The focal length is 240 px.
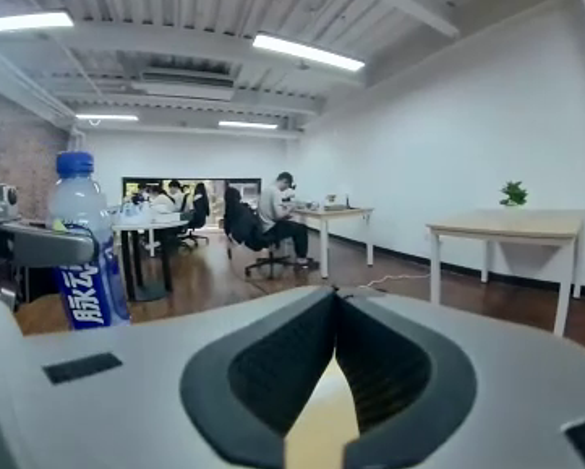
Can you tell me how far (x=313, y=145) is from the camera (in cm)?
477.8

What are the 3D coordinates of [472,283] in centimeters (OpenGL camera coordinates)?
(164.9, -54.6, -201.6)

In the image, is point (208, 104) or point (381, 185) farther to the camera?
point (208, 104)

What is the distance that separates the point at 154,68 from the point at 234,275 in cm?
290.6

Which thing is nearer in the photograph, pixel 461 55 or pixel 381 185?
pixel 461 55

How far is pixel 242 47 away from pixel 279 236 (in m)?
2.230

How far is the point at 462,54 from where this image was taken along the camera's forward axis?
5.342 ft

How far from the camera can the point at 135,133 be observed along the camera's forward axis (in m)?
4.415

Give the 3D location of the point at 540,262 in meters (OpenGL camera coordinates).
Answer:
(2.024, -0.374, -1.517)

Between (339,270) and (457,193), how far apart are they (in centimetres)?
156.7

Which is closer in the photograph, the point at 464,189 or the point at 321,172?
the point at 464,189

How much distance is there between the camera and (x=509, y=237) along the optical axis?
101.7 centimetres

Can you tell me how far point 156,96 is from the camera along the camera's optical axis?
364.1 centimetres

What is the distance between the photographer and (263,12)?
185.7cm

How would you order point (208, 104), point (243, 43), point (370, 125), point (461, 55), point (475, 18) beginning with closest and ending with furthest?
point (475, 18) → point (461, 55) → point (243, 43) → point (370, 125) → point (208, 104)

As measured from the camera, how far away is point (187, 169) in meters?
4.992

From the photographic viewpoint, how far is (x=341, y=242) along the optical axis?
430.4 centimetres

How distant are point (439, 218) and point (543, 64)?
5.957ft

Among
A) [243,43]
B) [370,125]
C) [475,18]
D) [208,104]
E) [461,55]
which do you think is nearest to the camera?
[475,18]

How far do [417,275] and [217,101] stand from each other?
4486 mm

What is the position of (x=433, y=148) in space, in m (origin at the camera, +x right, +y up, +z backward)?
(1.528, 0.879, -2.288)

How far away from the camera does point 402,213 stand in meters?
2.916

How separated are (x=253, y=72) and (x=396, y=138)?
7.880 ft
